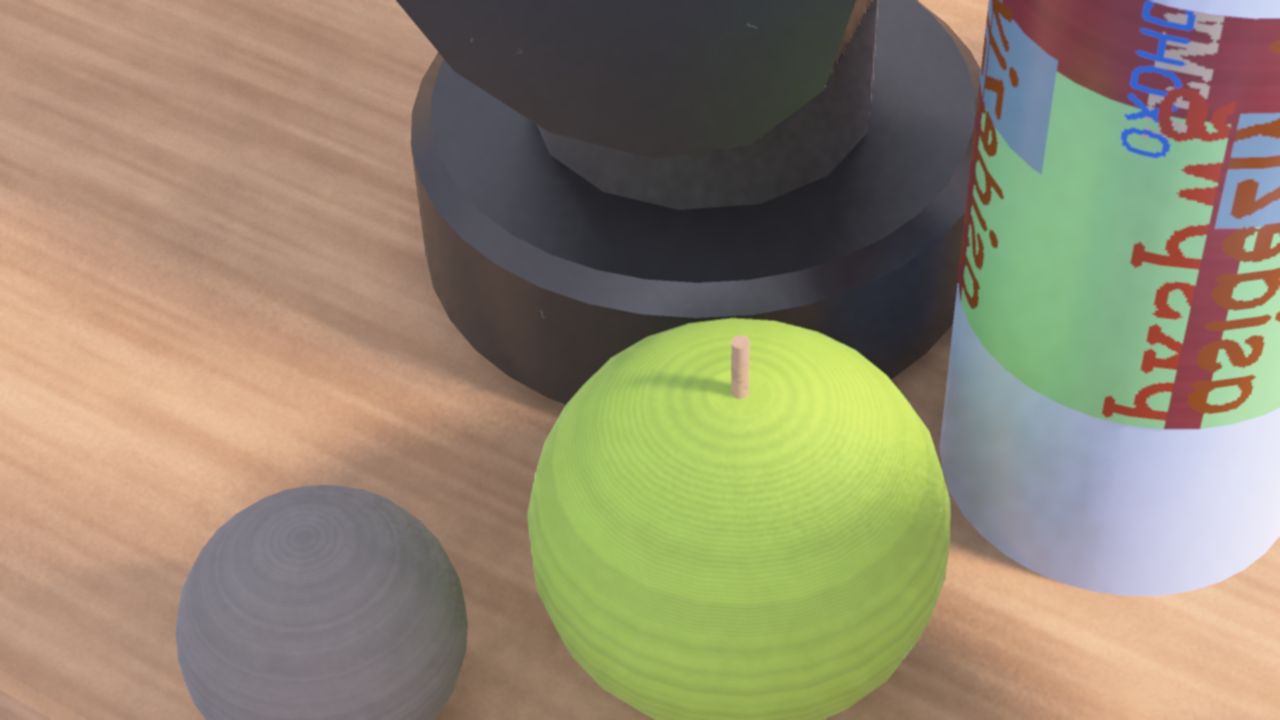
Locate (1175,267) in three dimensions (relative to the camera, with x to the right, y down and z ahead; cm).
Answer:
(7.3, -1.3, 29.4)

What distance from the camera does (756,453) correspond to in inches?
11.56

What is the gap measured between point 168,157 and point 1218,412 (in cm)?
21.7

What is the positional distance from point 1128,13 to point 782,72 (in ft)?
0.199

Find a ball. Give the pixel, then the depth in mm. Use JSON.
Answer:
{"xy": [322, 612], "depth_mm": 298}

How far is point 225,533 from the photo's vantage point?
310 mm

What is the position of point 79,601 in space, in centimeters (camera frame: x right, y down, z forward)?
(-9.2, 3.9, 35.1)

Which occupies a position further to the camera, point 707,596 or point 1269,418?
point 1269,418

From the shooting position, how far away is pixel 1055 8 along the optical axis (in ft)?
0.911

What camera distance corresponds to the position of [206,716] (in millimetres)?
310

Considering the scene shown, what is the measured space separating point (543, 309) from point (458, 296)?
0.026m

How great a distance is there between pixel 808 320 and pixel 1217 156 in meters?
0.090

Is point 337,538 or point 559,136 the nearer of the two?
point 337,538

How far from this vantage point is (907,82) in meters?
0.383

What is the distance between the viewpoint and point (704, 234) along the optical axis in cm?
35.7

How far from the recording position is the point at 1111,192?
289 mm

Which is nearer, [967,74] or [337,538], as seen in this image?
[337,538]

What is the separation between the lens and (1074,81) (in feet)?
0.924
